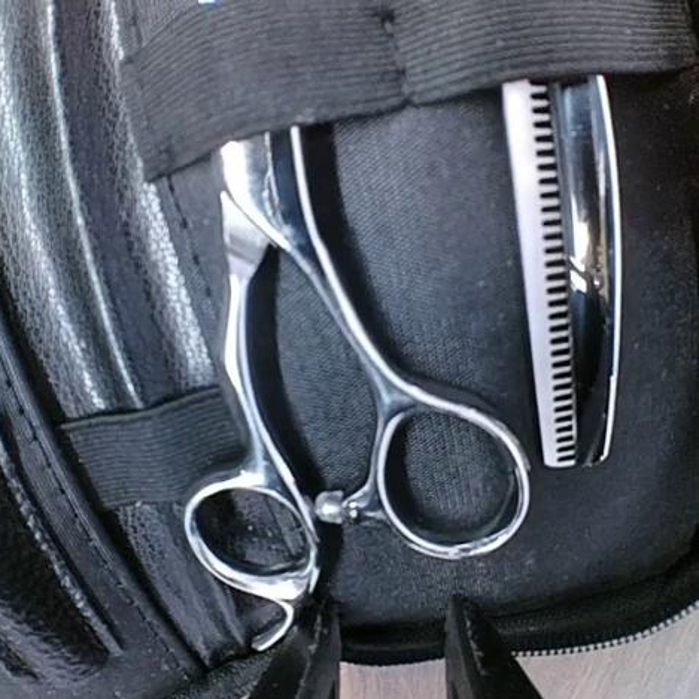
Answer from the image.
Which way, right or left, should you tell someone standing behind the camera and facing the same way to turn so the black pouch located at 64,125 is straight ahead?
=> Left.
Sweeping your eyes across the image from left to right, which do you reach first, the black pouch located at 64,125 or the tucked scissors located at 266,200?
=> The black pouch.
